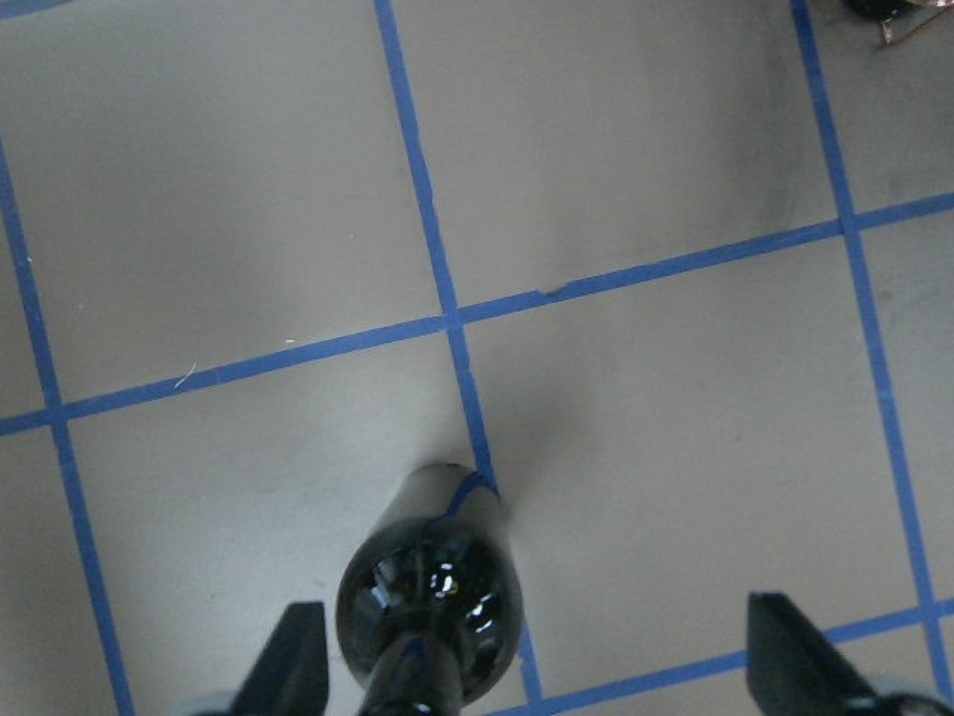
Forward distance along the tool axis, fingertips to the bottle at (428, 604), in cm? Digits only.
7.7
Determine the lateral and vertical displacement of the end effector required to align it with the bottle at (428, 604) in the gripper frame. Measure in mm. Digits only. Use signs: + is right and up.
(-30, -34)
